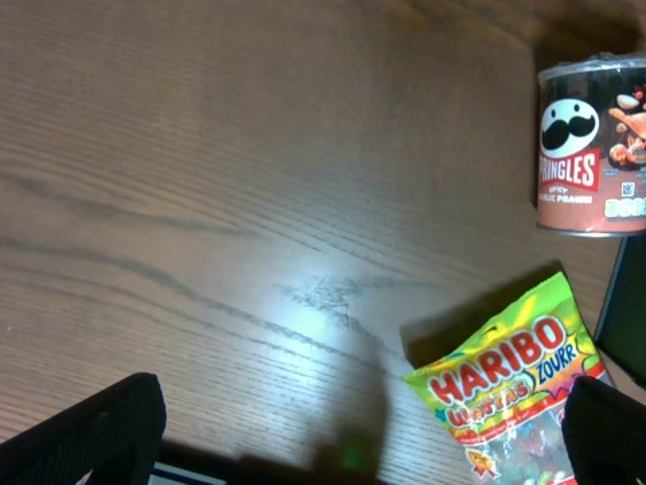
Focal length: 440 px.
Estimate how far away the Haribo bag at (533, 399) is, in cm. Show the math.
True span ≈ 12.3 cm
Edge pixels: (464, 447), (596, 356)
Apparent span = sqrt((596 - 464)^2 + (447 - 356)^2) = 160 px
Distance = focal length * true span / apparent span = 440 * 12.3 / 160 = 33.8 cm
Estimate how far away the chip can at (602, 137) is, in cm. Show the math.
True span ≈ 10.3 cm
Edge pixels: (601, 235), (603, 54)
Apparent span = sqrt((603 - 601)^2 + (235 - 54)^2) = 181 px
Distance = focal length * true span / apparent span = 440 * 10.3 / 181 = 25.0 cm
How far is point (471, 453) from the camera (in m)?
0.34
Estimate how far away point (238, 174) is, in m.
0.33
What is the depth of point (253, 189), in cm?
33.4
